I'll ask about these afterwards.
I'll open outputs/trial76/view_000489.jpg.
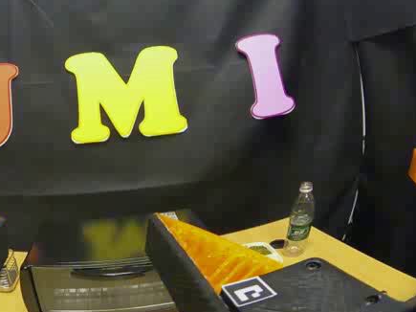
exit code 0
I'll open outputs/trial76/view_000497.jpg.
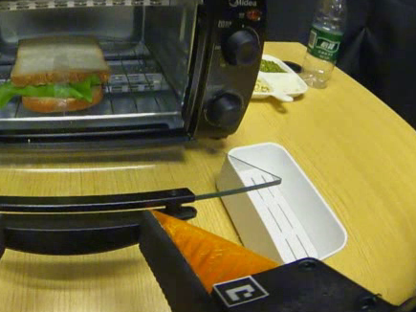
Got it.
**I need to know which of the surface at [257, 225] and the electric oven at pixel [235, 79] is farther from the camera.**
The electric oven at pixel [235, 79].

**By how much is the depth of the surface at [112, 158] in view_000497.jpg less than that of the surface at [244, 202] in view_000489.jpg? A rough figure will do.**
27 in.

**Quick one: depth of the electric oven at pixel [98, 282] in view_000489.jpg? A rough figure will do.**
17 in.

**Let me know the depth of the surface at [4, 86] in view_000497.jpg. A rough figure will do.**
9 in.

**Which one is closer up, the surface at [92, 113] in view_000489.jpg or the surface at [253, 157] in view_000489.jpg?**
The surface at [92, 113] in view_000489.jpg.

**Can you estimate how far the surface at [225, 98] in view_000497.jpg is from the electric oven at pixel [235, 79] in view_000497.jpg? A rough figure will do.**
1 in.

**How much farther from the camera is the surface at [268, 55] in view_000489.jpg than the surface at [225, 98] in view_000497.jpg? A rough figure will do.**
25 in.

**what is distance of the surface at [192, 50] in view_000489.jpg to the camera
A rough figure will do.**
35 in.

